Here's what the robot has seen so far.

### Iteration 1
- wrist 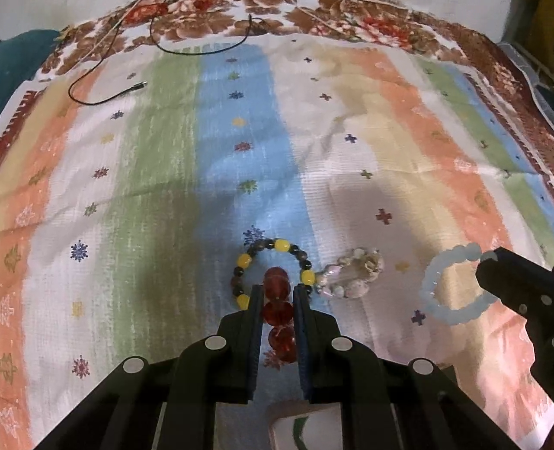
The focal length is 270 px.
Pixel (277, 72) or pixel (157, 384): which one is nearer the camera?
Pixel (157, 384)

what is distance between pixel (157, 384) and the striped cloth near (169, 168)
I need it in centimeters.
26.3 cm


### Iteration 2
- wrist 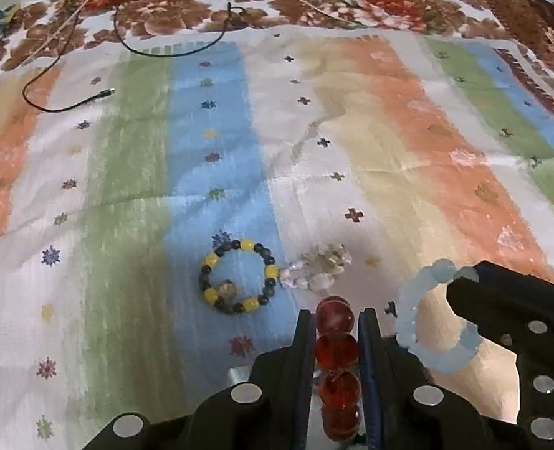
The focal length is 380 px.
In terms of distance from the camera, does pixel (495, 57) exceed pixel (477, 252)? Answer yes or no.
Yes

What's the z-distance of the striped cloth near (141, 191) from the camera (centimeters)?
41.5 cm


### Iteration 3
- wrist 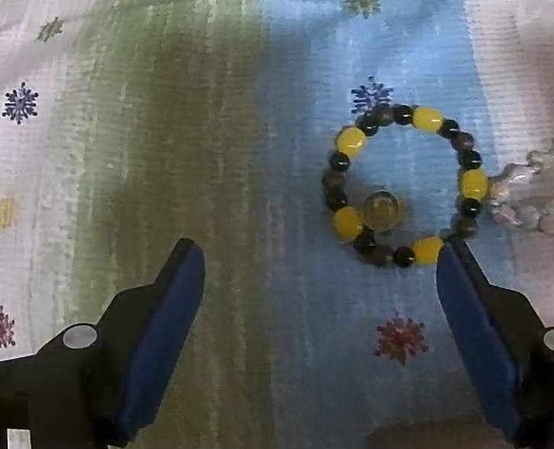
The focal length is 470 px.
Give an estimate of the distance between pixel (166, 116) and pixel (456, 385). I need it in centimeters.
17.9 cm

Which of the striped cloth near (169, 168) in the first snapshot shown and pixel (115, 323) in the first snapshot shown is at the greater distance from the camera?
The striped cloth near (169, 168) in the first snapshot shown


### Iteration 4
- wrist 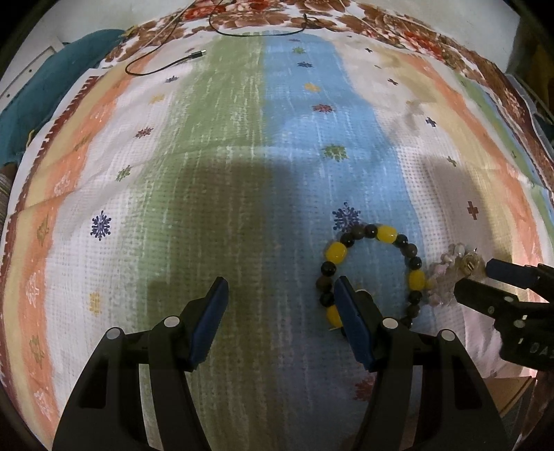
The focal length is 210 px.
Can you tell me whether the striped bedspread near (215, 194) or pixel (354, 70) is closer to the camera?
The striped bedspread near (215, 194)

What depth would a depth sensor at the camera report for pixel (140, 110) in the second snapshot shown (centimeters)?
50.6 cm

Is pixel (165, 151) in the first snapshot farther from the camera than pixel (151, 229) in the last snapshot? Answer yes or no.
Yes


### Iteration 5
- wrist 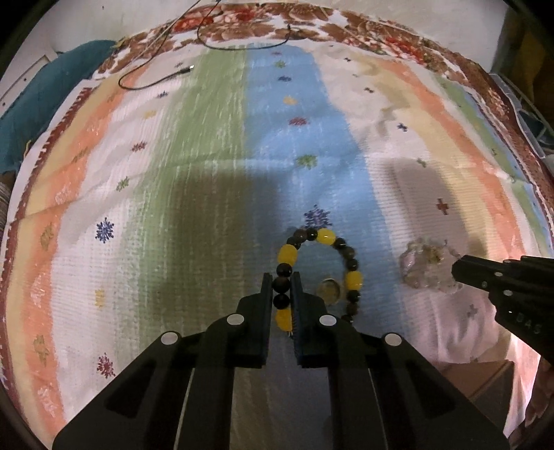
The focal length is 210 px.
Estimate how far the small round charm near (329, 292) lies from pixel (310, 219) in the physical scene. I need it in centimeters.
5.8 cm

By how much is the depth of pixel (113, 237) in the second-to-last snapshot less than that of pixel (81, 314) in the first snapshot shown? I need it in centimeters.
7.1 cm

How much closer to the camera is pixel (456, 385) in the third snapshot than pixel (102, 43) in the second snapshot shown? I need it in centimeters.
45.2 cm

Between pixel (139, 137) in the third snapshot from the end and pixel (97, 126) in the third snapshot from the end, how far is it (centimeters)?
2.3 cm

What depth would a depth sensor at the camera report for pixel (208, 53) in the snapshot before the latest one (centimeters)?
24.3 cm

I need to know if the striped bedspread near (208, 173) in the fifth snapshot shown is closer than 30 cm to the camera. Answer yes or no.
Yes

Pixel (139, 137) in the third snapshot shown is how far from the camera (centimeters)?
21.4 cm

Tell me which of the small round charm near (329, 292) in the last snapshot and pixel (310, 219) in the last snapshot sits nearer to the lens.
The small round charm near (329, 292) in the last snapshot

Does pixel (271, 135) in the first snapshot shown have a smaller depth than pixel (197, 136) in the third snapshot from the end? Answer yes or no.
No

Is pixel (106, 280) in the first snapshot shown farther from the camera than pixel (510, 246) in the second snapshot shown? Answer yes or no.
No

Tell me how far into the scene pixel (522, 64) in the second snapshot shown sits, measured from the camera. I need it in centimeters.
71.8 cm

